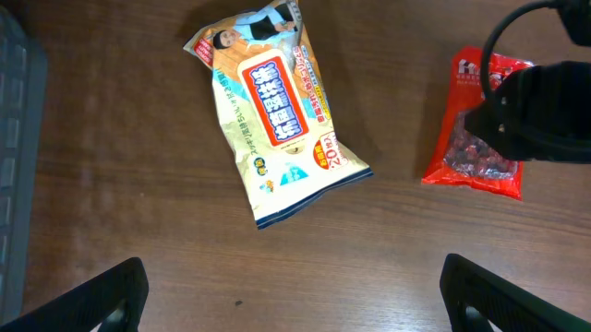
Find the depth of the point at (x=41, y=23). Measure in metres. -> roughly 0.324 m
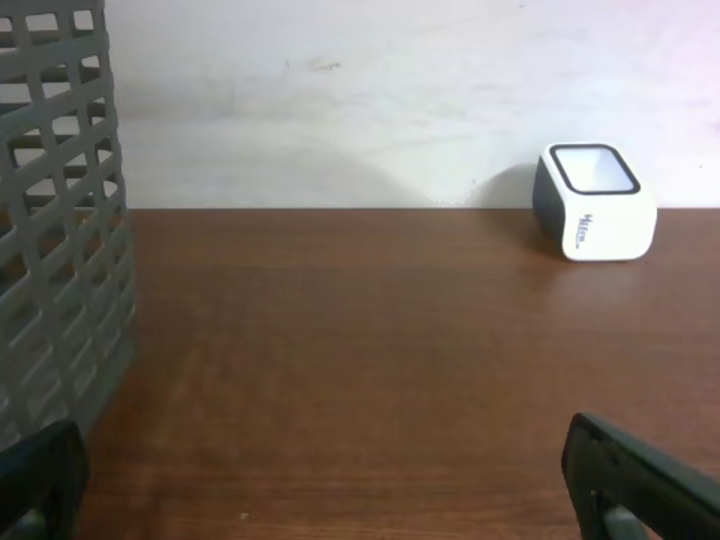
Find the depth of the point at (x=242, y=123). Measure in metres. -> roughly 0.580 m
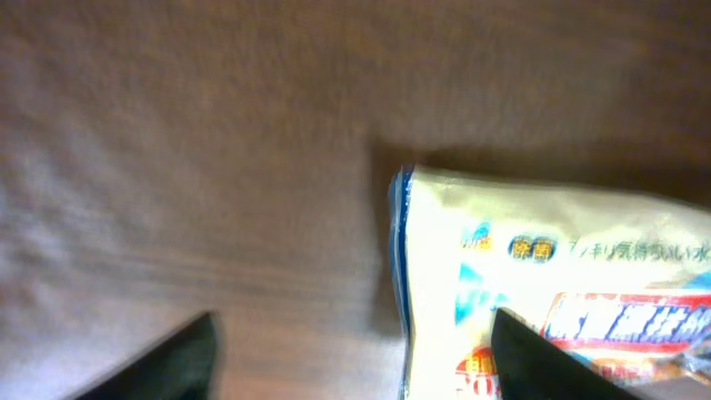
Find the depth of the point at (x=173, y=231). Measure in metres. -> roughly 0.179 m
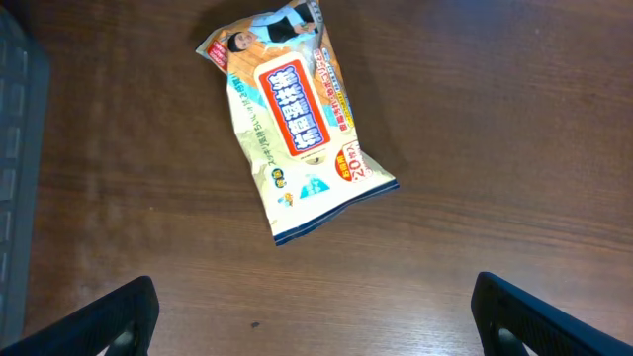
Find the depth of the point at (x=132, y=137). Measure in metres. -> roughly 0.331 m
